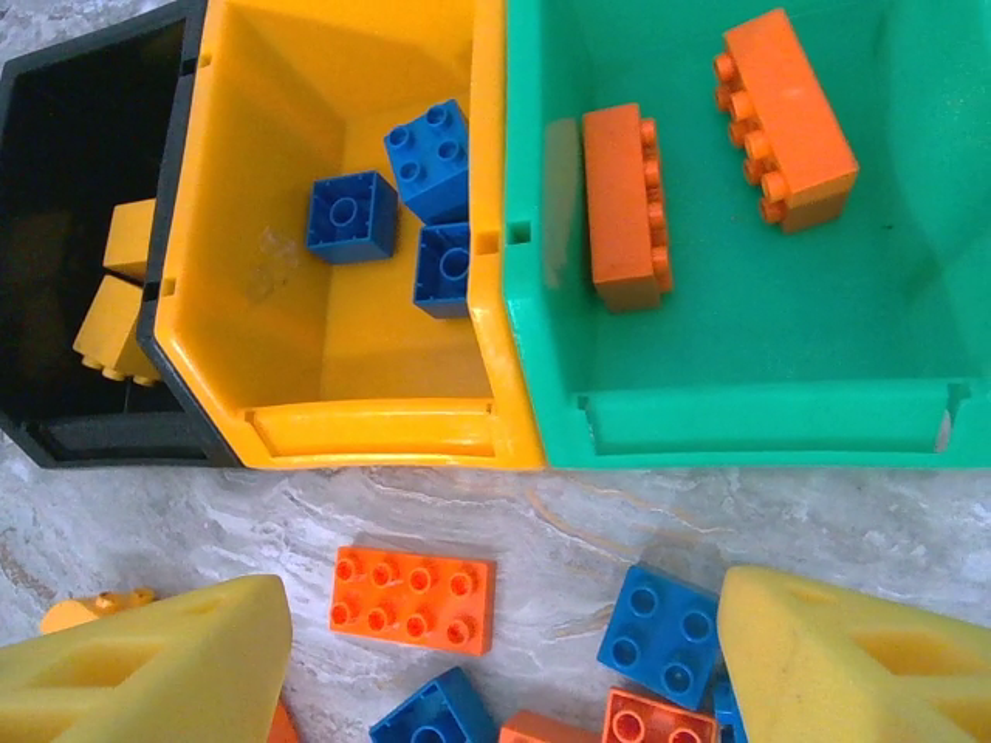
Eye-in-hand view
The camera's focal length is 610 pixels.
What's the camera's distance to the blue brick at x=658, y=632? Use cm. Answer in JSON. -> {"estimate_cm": 18.1}
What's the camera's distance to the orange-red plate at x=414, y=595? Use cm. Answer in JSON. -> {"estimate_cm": 22.0}
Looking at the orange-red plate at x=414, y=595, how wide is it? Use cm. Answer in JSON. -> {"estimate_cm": 3.1}
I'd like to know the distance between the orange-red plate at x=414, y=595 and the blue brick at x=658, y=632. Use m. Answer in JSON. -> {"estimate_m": 0.088}
